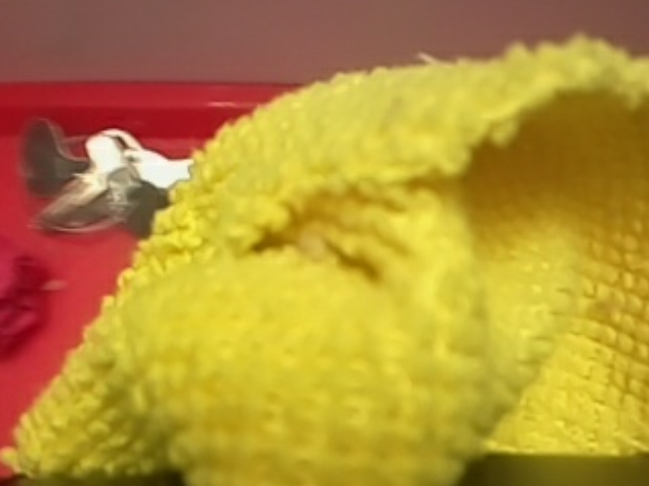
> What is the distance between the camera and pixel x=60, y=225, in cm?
I'd estimate 28.8 cm.
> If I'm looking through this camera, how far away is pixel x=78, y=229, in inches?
Approximately 11.3 in.
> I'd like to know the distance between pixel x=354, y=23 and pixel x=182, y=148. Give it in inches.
Straight line: 3.7 in.
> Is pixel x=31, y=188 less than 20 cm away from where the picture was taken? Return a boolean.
False
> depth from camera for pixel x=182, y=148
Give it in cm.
Depth: 29.9 cm.
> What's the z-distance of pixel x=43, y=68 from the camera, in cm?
Pixel x=43, y=68 sits about 29.5 cm away.
